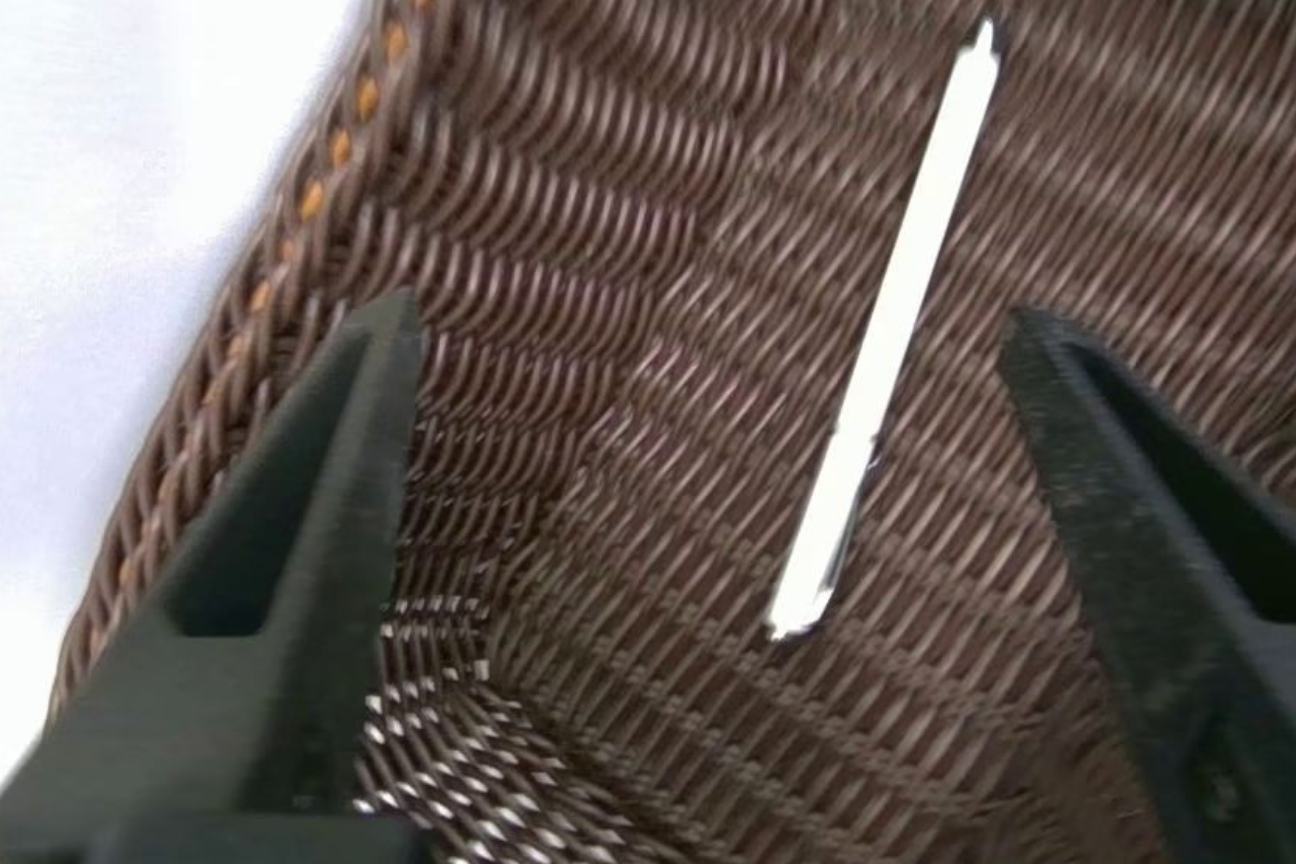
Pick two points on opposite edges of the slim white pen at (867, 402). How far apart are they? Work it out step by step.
Real size ≈ 14.6 cm
Endpoints: (787, 639), (995, 27)
Size in the image = sqrt((995 - 787)^2 + (639 - 27)^2) = 646 px
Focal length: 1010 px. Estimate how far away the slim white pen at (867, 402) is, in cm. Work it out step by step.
Distance from the camera = focal length * real size / size in the image = 1010 * 14.6 / 646 = 22.8 cm
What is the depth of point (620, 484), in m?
0.255
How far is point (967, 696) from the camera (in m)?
0.213
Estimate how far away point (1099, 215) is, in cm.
21.0
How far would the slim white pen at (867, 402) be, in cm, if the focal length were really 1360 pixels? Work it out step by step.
Distance from the camera = focal length * real size / size in the image = 1360 * 14.6 / 646 = 30.7 cm
